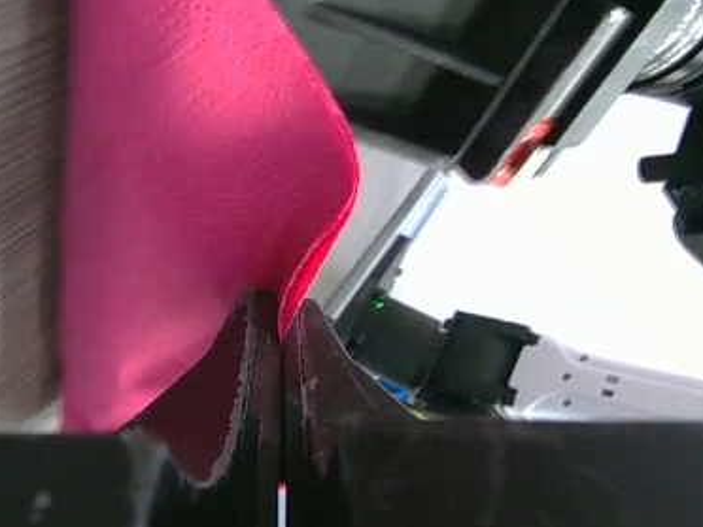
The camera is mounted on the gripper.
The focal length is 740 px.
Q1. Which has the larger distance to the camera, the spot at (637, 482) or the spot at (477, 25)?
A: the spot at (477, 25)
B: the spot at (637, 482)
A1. A

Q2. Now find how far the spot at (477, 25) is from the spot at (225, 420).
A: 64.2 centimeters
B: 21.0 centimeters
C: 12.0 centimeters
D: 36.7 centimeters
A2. C

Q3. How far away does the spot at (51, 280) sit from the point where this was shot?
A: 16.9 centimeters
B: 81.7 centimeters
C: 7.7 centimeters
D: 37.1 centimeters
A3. A

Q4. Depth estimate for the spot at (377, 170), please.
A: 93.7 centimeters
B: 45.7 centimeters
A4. B

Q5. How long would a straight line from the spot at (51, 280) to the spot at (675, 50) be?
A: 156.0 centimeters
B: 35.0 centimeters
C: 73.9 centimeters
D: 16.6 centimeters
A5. D

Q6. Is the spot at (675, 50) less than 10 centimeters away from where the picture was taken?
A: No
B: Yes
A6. A

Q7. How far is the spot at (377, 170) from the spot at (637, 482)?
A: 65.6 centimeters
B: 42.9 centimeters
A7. B

